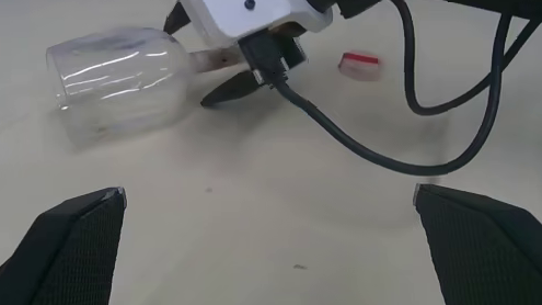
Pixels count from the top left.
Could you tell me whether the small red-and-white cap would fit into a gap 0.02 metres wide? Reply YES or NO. NO
